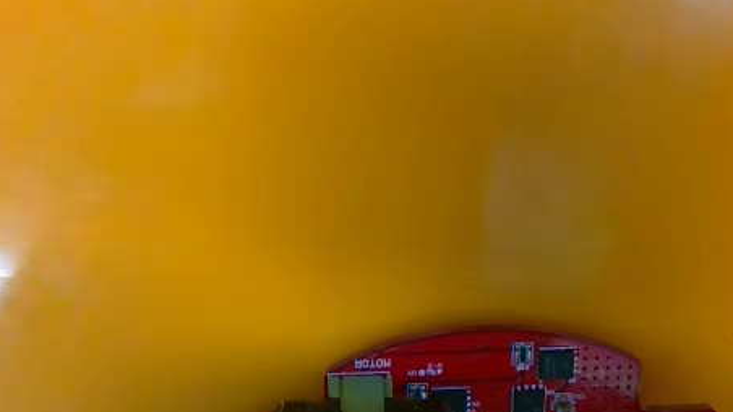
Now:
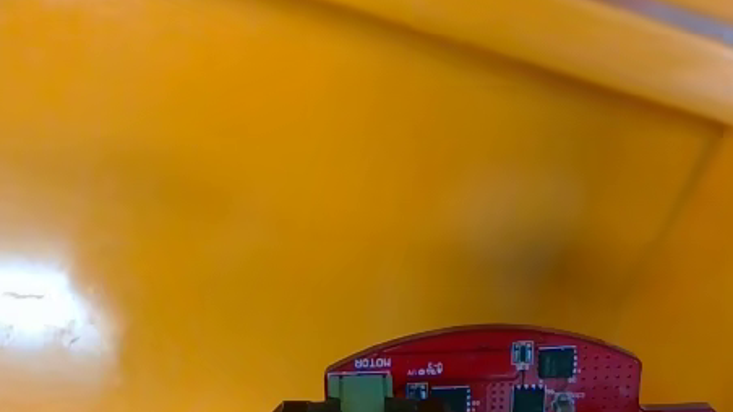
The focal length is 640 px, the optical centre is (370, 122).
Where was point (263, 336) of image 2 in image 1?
out of view
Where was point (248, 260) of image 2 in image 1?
[81, 272]
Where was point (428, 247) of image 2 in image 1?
[439, 245]
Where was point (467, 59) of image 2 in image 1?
out of view
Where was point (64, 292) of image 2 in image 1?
out of view
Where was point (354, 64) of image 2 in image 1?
out of view
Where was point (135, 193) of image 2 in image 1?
out of view
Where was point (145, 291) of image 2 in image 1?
out of view
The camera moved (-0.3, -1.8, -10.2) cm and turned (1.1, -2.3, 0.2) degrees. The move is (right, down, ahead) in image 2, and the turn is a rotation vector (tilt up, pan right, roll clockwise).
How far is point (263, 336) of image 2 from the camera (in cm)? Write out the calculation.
Same point in image 1: out of view, so can't triangulate
Estimated depth: about 21.6 cm
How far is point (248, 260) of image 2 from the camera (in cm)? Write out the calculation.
Same point in image 1: (81, 272)
Lens distortion: small
With the camera's turn undone = (81, 272) rotated by (-1.1, 2.3, -0.2) degrees = (111, 283)
Parallax in x = 111 - 248 = -137 px
Pixels from centre = 111 - 370 = -259 px
Depth = (focal length * move right - pixels from centre * move ahead) / parallax = (640 * (-0.3) - (-259) * (-10.2)) / (-137) = (-192 - 2641.8) / (-137) = -2833.8 / (-137) = 20.7 cm
